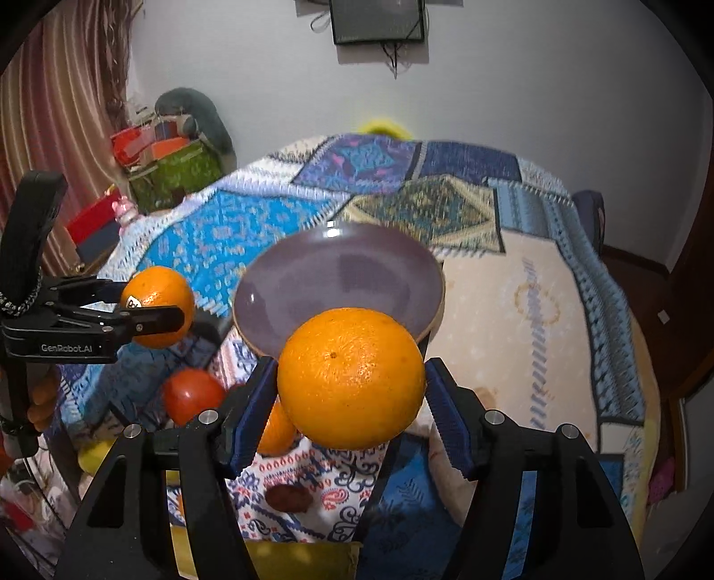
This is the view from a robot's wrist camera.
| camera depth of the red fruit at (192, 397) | 0.153 meters |
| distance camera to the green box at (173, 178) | 1.144 meters |
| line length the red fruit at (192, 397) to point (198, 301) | 0.142 meters |
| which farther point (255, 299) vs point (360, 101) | point (360, 101) |
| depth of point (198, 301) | 0.267 meters |
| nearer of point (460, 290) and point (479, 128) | point (460, 290) |
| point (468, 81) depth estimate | 0.843 meters |
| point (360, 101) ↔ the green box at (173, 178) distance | 1.021 meters |
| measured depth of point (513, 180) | 0.396 meters |
